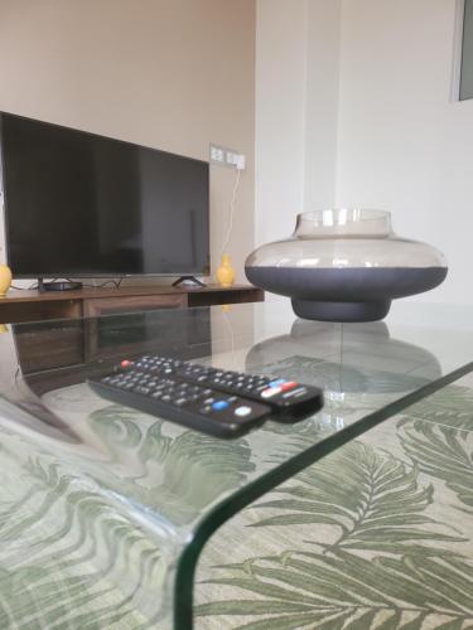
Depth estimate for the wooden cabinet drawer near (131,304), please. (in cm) 215.5
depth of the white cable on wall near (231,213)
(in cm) 312.2
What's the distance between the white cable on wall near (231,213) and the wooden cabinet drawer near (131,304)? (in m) 1.174
